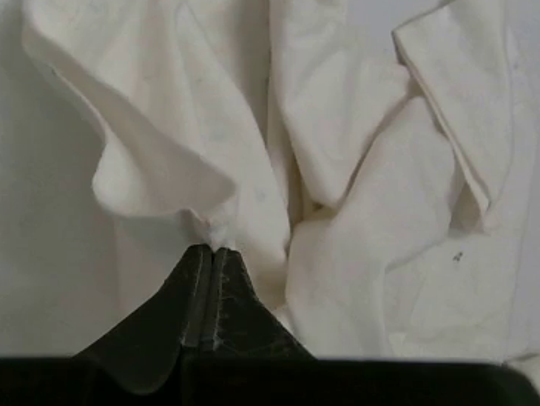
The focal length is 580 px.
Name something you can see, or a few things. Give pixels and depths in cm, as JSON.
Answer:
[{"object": "off-white t-shirt", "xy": [366, 177], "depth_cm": 31.0}]

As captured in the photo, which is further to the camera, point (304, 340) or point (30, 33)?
point (304, 340)

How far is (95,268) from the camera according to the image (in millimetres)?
263

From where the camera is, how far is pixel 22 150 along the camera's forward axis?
238mm

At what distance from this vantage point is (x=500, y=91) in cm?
38.9

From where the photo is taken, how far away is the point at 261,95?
0.301m

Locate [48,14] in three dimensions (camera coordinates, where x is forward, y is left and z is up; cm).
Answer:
(21.7, 8.5, 7.2)

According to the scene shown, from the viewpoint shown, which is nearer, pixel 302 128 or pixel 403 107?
pixel 302 128

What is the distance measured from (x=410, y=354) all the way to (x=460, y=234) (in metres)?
0.090

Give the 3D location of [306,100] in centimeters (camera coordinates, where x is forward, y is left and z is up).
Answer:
(28.2, -1.8, 5.0)

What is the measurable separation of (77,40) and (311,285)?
0.152 metres

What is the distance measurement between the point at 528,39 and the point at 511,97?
0.081 meters

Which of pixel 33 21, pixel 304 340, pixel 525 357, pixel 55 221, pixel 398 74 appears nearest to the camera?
pixel 33 21

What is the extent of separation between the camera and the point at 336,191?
0.300m

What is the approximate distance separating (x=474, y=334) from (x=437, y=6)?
9.19 inches

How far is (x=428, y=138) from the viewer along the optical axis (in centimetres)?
36.1

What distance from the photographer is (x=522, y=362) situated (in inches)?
18.83

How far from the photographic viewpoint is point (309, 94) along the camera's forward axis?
284 mm
